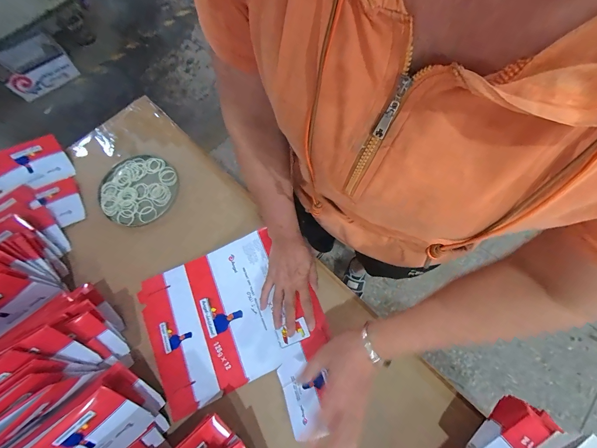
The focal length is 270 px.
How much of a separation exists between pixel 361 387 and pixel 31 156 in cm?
79.7

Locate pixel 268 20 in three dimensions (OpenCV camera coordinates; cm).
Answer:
(-1.9, -13.0, 17.0)

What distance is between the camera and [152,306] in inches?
19.90

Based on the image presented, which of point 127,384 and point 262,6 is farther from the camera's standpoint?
point 127,384

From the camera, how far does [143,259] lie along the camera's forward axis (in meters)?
0.549

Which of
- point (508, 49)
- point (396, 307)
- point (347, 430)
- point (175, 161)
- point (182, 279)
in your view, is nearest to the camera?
point (508, 49)

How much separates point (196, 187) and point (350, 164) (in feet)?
1.605

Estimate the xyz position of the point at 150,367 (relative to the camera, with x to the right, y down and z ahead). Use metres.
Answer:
(-0.270, 0.263, 0.489)

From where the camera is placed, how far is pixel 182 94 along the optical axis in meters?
1.567

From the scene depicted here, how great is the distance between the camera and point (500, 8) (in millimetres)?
120

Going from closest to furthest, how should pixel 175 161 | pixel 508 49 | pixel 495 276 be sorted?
pixel 508 49
pixel 495 276
pixel 175 161

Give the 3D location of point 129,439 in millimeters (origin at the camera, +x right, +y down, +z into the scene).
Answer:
(-259, 330, 410)

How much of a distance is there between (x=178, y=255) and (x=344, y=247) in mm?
795

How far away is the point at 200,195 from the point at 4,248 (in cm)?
33.5

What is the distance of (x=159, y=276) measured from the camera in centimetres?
52.2

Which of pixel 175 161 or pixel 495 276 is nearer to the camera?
pixel 495 276

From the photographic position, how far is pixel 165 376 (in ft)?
1.536

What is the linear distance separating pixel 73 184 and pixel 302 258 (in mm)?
554

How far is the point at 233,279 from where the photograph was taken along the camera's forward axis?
512 millimetres

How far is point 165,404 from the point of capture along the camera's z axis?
17.89 inches

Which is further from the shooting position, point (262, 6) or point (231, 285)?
point (231, 285)

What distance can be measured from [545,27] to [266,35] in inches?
5.84

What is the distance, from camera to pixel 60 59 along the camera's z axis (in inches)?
61.43
